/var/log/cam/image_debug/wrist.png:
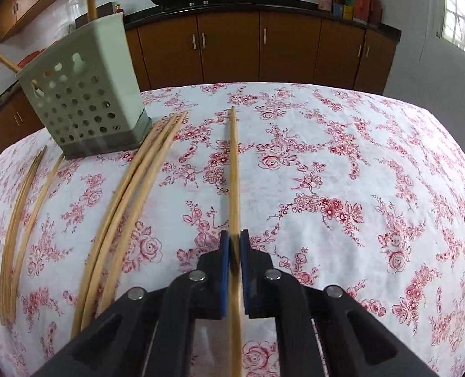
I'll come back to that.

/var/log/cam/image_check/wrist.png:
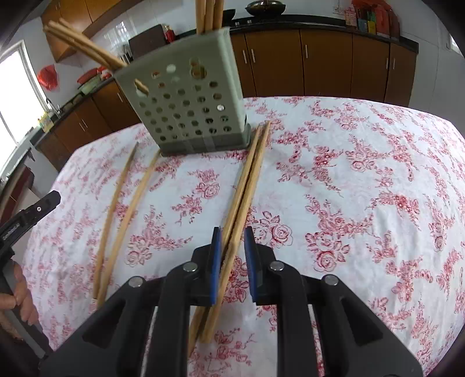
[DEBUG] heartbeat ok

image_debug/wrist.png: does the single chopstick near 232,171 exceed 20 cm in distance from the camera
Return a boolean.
false
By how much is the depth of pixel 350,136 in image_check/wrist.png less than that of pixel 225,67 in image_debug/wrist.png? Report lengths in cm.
92.5 cm
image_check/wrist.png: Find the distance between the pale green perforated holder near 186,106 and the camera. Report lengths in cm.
17.4 cm
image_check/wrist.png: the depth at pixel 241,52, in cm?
94.8 cm
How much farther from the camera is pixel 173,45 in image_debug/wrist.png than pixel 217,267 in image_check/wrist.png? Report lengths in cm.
86.6 cm
